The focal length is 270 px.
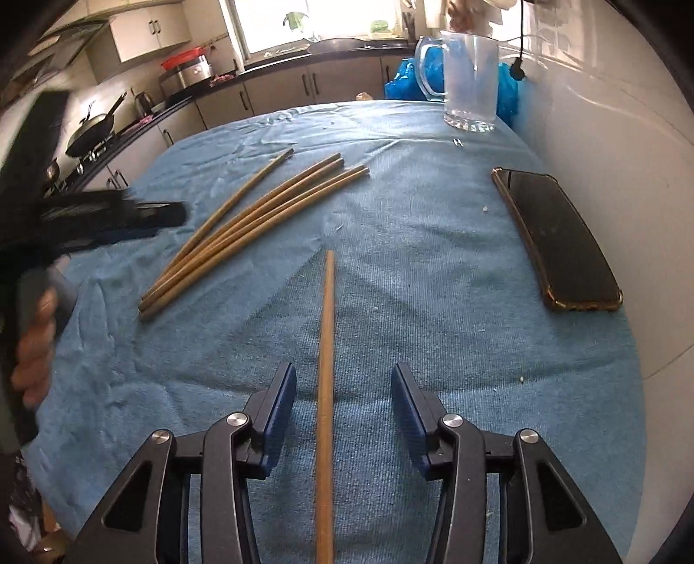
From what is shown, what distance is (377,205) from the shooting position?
0.671ft

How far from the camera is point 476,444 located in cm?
6.3

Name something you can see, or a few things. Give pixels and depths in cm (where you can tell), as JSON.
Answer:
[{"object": "lone chopstick", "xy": [327, 368], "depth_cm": 13.4}, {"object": "cloth", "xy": [434, 347], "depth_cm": 13.4}, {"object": "glass pitcher", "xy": [470, 78]}, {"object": "phone", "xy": [559, 238], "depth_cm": 15.2}]

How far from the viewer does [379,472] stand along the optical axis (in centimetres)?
10.1

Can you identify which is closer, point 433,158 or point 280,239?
point 280,239

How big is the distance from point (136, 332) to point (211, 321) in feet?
0.26

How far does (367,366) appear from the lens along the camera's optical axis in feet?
0.44

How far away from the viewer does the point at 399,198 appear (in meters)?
0.21

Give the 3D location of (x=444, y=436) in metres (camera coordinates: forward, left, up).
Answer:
(0.071, -0.032, -0.043)

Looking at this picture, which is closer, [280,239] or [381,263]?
[381,263]

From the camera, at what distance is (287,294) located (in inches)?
6.54

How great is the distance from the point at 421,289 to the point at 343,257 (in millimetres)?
56

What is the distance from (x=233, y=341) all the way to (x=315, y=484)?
0.10m

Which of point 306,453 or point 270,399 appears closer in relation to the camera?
point 270,399

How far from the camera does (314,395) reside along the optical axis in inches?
5.04

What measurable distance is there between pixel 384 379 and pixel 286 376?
51 millimetres

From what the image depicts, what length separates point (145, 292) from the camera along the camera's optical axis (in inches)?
7.51

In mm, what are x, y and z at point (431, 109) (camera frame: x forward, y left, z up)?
(346, -151, 322)
